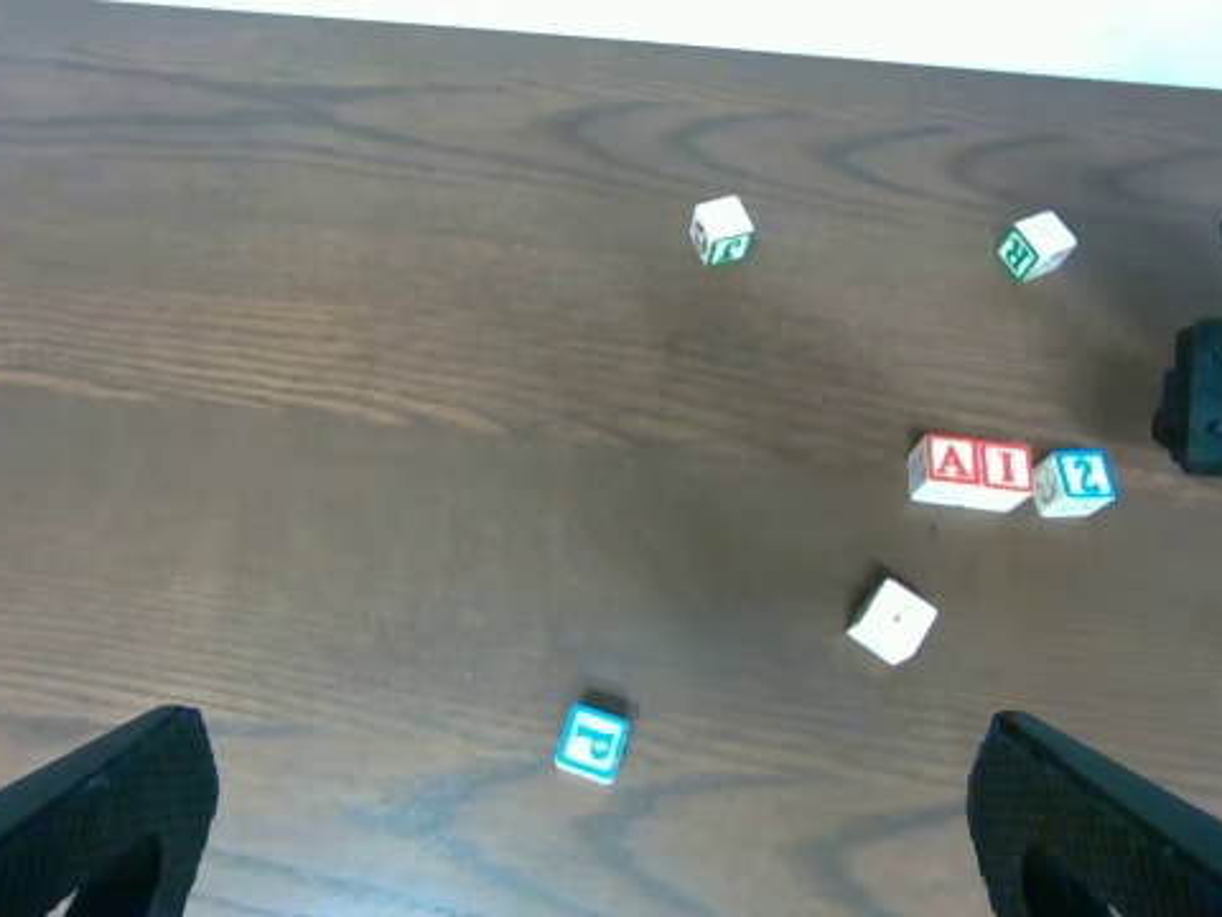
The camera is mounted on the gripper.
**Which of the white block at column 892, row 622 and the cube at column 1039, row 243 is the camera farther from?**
The cube.

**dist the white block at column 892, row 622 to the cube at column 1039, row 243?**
About 28.0 centimeters.

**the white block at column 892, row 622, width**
About 3.4 centimeters.

